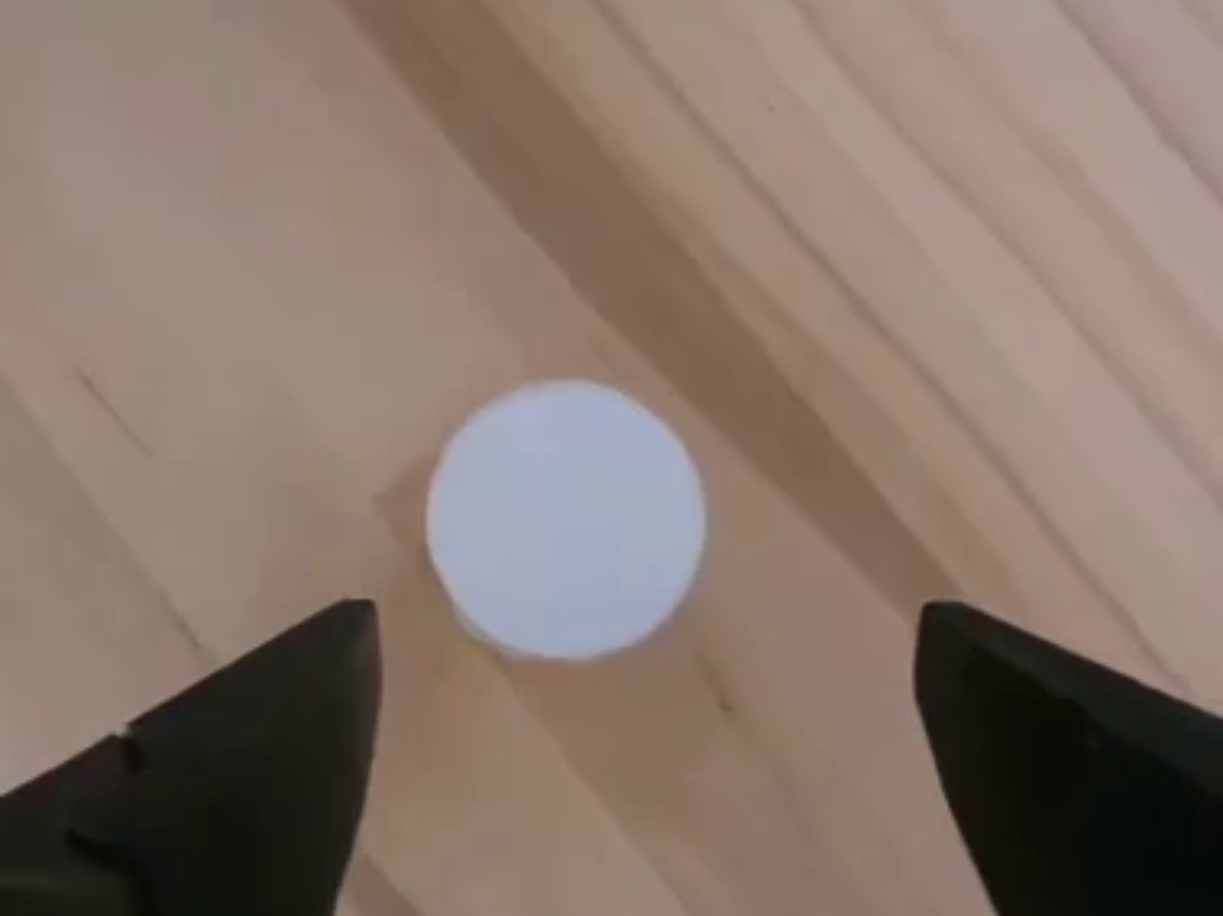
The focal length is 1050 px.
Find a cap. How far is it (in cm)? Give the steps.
Position in the image: (567, 519)
Endpoints: (428, 519), (706, 519)
Span in the image = 706 − 428 = 278 px
True span ≈ 4.5 cm
Distance from the camera = focal length × true span / span in the image = 1050 × 4.5 / 278 = 17.0 cm
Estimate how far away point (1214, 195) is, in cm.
26.2
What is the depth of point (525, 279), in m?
0.242
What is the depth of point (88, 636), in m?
0.223
